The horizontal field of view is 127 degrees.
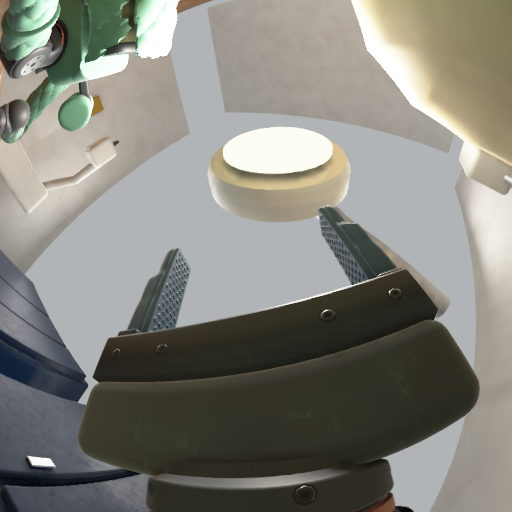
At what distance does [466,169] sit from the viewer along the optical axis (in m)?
0.60

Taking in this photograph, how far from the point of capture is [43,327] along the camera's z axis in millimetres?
1243

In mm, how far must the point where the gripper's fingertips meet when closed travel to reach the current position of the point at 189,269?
49

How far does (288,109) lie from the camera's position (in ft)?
14.63

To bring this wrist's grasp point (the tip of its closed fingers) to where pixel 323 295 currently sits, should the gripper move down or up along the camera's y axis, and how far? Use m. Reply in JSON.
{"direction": "down", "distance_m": 0.022}

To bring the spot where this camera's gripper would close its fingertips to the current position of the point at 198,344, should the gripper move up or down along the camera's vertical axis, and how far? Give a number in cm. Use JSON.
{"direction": "down", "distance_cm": 3.6}

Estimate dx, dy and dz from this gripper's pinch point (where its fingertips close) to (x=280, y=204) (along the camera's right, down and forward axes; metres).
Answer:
(0.082, -0.153, 0.563)

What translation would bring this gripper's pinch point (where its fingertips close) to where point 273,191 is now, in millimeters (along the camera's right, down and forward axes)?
(59, -191, 547)

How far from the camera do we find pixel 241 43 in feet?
11.70

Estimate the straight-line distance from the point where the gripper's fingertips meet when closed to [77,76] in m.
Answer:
0.70

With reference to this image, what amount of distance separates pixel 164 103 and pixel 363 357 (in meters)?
4.86

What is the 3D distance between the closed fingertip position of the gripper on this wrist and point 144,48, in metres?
0.62

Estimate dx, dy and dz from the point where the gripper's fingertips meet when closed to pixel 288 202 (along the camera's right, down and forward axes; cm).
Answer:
(10.7, -15.9, 55.7)

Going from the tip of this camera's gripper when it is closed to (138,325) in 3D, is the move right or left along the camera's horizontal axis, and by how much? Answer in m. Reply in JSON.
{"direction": "left", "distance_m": 0.051}

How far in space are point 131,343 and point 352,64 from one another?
5057 mm

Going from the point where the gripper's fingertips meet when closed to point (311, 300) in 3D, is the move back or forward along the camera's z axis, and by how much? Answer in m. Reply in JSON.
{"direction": "back", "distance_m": 0.088}

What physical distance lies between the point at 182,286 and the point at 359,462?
132mm

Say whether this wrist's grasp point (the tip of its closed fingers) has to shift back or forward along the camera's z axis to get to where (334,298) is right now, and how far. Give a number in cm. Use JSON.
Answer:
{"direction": "back", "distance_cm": 9.0}

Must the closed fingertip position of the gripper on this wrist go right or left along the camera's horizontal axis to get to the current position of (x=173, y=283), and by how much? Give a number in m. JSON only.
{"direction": "left", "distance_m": 0.045}

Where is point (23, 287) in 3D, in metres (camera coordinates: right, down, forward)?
(-2.334, 0.316, 1.448)
